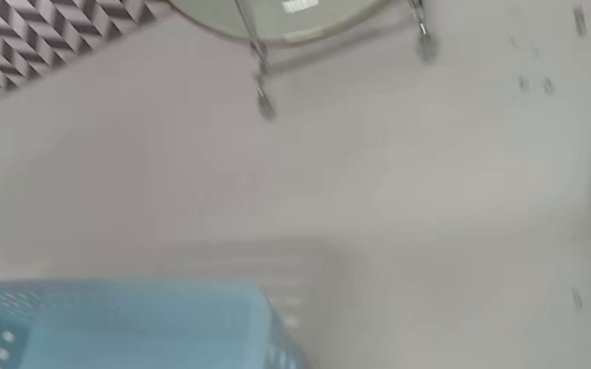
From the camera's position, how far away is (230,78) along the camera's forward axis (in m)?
0.412

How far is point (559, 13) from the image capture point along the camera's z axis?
33.5 cm

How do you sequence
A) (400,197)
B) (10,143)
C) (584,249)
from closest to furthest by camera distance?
1. (584,249)
2. (400,197)
3. (10,143)

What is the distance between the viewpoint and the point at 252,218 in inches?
13.17

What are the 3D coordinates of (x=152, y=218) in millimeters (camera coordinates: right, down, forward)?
(-114, 25, 369)

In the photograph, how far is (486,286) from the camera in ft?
0.868

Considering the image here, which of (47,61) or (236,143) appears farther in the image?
(47,61)

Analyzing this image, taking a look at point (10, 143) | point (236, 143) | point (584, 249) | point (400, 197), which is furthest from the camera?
point (10, 143)

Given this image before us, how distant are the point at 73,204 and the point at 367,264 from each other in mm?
276

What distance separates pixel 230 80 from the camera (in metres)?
0.412

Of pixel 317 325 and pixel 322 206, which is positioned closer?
pixel 317 325

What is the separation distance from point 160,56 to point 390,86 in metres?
0.229

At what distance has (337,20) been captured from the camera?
0.347 metres

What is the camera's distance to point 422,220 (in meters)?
0.294

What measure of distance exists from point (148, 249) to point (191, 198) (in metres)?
0.049

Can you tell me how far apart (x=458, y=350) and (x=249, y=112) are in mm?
219

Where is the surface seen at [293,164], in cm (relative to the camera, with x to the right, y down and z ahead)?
(-0.5, -1.1, 34.6)

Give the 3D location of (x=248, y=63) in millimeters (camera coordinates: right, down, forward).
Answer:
(-42, -88, 412)

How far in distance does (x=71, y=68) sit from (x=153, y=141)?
0.649 ft

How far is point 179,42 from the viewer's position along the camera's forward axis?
0.466 meters

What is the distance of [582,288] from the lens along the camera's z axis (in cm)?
25.1

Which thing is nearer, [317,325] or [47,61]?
[317,325]

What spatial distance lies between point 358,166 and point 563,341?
142 mm
